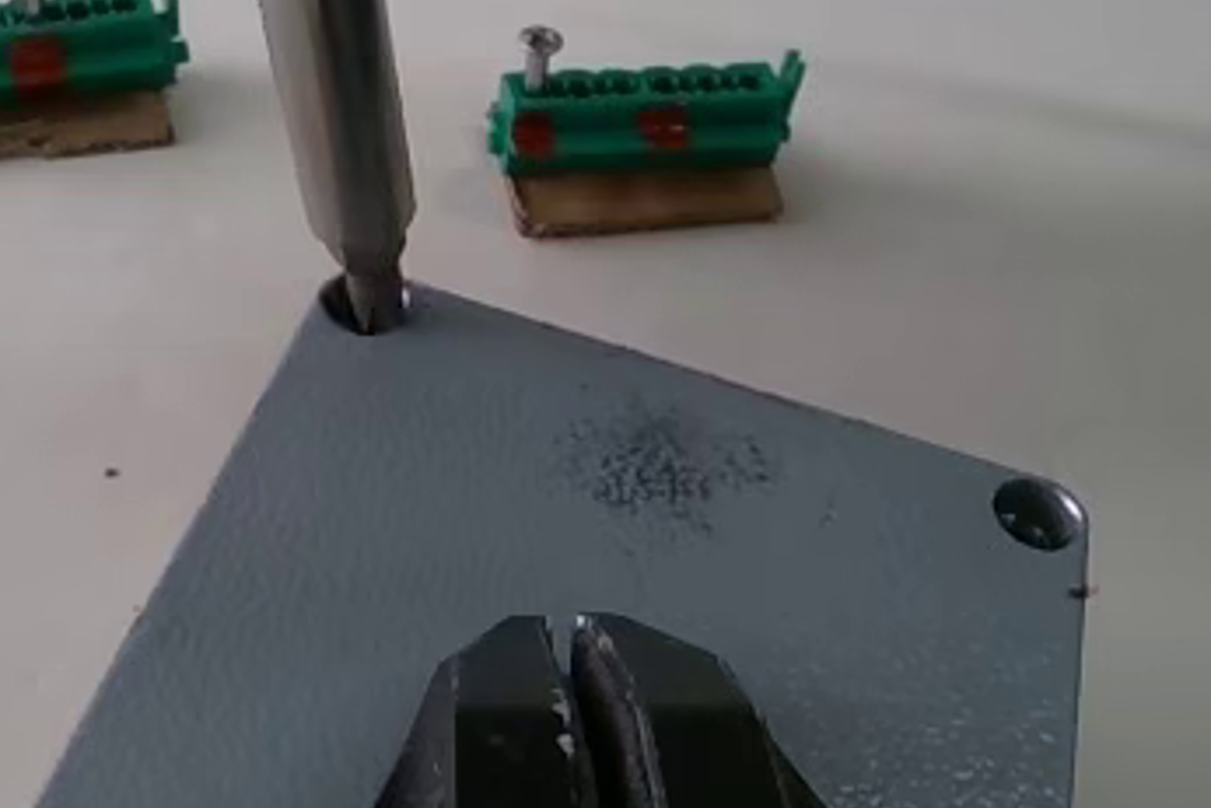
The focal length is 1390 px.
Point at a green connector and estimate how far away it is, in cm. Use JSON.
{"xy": [705, 113], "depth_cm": 21.2}
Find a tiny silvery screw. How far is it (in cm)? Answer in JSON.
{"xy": [544, 43], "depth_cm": 20.4}
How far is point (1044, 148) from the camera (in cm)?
23.8
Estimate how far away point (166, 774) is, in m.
0.100
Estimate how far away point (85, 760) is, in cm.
10.0
